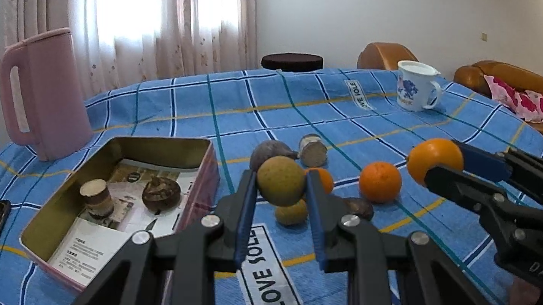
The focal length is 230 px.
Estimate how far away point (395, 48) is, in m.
1.44
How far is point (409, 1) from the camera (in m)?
2.08
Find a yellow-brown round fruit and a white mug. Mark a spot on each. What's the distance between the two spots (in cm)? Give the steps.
Yellow-brown round fruit: at (280, 176), depth ≈ 11.1 cm
White mug: at (417, 84), depth ≈ 43.4 cm
Gap in the image plane ≈ 31.1 cm
Depth gap = 43.4 - 11.1 = 32.3 cm
Straight-line distance = √(gap in the image plane² + depth gap²) = √(31.1² + 32.3²) = 44.8 cm
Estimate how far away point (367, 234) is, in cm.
6.9
